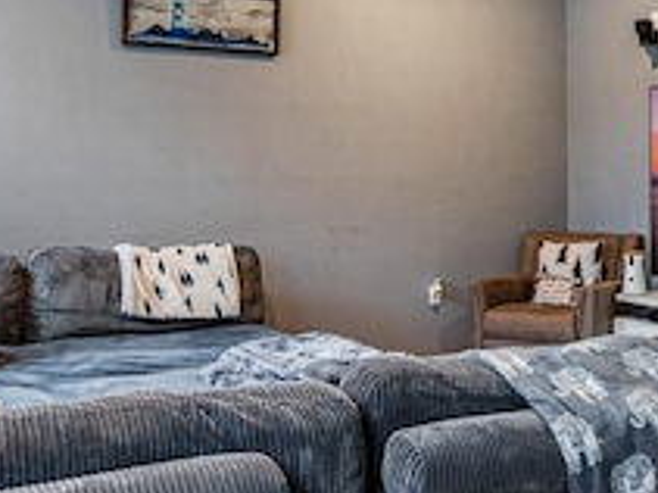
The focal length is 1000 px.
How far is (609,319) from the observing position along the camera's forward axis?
5.09m

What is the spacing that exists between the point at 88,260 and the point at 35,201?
1.84 ft

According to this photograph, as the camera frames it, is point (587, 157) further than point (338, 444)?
Yes

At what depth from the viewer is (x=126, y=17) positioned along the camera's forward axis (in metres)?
4.77

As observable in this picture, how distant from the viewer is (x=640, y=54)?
541 cm

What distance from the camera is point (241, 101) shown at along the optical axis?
5.07 m

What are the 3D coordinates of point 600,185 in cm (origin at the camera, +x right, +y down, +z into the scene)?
(161, -36, 577)

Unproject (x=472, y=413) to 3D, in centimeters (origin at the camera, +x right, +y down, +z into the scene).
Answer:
(25, 28, 169)

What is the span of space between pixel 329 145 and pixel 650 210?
176 centimetres

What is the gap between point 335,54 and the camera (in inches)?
208

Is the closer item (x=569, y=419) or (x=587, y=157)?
(x=569, y=419)

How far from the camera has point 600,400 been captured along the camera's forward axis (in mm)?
1696

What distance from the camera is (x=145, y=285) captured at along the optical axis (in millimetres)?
4297

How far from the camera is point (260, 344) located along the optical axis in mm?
3198

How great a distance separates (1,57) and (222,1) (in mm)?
1077

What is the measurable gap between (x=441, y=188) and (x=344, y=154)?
25.1 inches

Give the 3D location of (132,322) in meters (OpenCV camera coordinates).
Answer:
(-0.80, 0.31, 4.24)

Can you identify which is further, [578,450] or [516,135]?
[516,135]

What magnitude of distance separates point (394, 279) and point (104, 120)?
5.77 feet

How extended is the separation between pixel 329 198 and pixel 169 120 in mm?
932

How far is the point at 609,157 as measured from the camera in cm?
569
